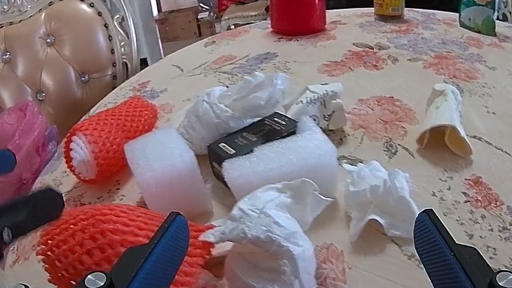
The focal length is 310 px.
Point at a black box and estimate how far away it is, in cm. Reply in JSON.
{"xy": [276, 126], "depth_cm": 29.9}
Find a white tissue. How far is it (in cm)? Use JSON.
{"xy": [378, 195], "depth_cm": 21.8}
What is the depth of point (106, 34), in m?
0.597
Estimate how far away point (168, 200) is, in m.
0.226
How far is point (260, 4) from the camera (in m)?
2.944
